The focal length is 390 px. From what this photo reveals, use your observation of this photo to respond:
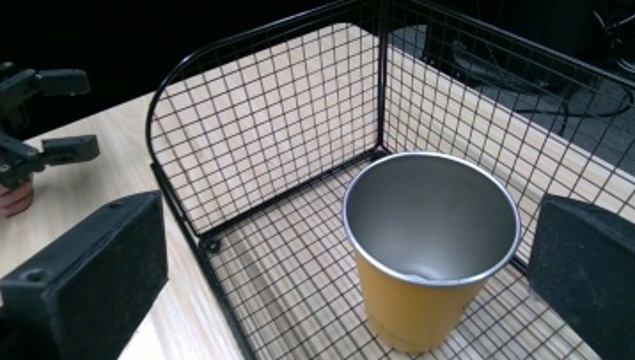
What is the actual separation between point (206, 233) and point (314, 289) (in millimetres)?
110

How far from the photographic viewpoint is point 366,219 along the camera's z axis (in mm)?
239

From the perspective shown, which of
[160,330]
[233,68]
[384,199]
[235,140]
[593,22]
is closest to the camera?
[384,199]

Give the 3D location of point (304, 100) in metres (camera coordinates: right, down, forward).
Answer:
(-0.017, -0.099, 0.476)

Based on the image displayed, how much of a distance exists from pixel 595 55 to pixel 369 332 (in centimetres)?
171.2

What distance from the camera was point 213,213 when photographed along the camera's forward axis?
359 millimetres

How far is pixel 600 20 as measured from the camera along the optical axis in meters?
1.41

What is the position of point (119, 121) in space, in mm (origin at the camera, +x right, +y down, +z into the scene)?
(-252, -75, 482)

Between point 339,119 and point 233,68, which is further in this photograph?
point 233,68

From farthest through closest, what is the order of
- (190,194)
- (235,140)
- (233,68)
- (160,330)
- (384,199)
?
(233,68) → (235,140) → (190,194) → (160,330) → (384,199)

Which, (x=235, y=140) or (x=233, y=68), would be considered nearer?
(x=235, y=140)

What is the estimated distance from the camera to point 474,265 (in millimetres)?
239

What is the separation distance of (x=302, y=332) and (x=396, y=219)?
0.10 metres

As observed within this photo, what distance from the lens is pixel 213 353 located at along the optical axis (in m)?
0.27

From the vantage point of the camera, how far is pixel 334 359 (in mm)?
260

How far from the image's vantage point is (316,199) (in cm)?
36.0

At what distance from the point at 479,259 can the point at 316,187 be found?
0.18 m

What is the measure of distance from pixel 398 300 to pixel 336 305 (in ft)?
0.35

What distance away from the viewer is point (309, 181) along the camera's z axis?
1.226 feet

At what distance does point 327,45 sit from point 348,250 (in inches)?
14.27

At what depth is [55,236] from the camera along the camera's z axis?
0.36 meters

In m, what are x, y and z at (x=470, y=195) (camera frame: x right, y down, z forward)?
(0.088, 0.009, 0.223)

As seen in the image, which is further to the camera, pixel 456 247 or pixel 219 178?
pixel 219 178
